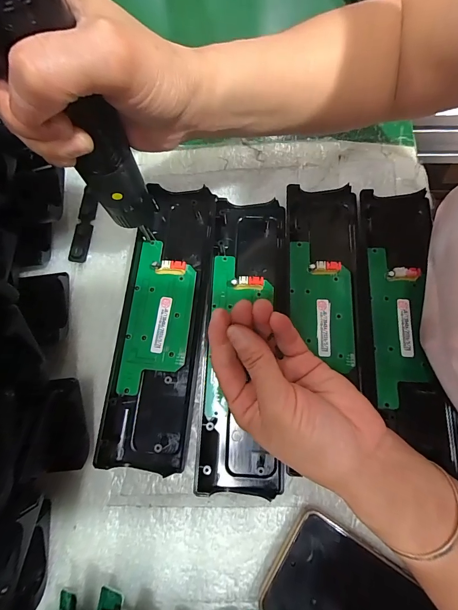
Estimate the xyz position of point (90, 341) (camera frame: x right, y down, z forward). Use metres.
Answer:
(-0.125, 0.032, 0.292)

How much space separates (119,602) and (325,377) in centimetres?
21.1

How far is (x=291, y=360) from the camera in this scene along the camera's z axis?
21.4 cm

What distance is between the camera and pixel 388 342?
268 mm

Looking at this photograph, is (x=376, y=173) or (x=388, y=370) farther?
(x=376, y=173)

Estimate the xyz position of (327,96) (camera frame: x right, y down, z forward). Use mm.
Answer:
(69, -148, 220)

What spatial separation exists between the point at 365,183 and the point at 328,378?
0.215 m

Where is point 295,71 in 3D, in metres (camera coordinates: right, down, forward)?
(0.043, -0.151, 0.201)

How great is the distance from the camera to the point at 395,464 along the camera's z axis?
0.591 feet

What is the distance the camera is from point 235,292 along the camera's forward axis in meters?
0.284

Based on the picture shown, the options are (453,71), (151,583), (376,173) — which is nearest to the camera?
(453,71)

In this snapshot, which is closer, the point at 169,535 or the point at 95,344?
the point at 169,535

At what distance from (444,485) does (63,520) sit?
0.275 m

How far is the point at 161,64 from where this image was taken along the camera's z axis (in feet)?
0.471

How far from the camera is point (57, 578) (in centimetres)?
25.2

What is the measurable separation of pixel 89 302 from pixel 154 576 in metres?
0.228

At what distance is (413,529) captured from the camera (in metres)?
0.179

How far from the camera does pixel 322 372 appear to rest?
211 millimetres

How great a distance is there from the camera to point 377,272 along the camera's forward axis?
11.09 inches

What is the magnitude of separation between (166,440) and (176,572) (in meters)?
0.094

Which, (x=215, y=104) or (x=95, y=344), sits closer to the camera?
(x=215, y=104)

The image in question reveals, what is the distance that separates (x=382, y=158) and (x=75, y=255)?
0.322 m

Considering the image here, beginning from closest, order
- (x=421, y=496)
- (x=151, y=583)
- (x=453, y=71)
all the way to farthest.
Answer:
(x=421, y=496), (x=453, y=71), (x=151, y=583)
